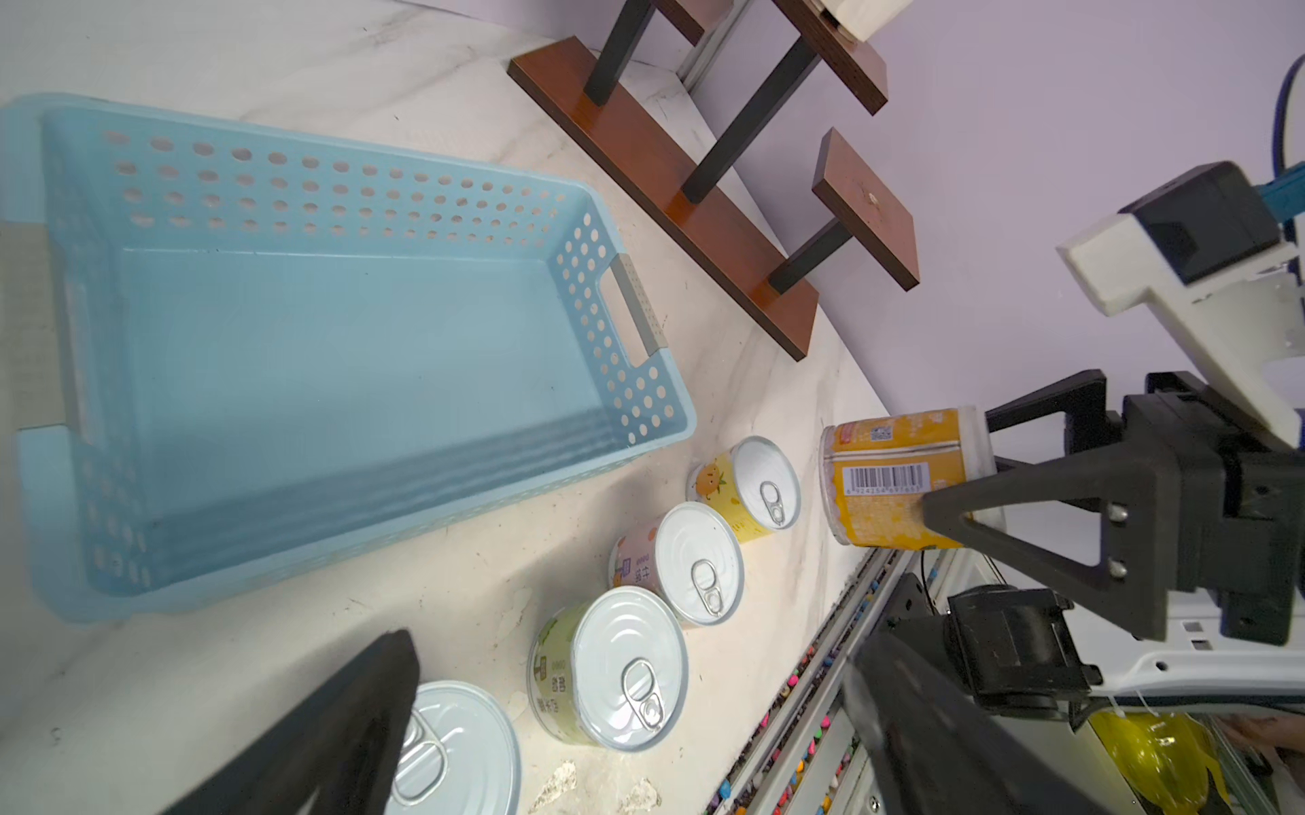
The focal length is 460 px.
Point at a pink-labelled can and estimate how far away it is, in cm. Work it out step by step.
Location: (677, 555)
Opposite edges: (630, 530), (742, 588)
Apparent size = sqrt((742 - 630)^2 + (588 - 530)^2) = 126 px
Real size: about 8.5 cm
Depth = focal length * real size / apparent size = 460 * 8.5 / 126 = 31.0 cm
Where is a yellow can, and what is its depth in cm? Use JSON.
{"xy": [745, 485], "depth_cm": 35.9}
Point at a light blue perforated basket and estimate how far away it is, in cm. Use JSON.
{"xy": [319, 358], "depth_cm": 28.2}
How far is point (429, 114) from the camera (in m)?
0.420
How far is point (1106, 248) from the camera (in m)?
0.171
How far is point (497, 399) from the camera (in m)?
0.337
